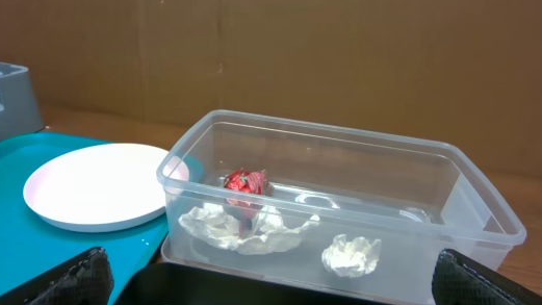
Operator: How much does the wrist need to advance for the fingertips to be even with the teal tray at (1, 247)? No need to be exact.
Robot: 0.18 meters
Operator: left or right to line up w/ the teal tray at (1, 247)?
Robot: left
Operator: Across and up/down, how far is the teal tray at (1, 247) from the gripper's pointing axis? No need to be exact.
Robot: left: 0.27 meters; down: 0.16 meters
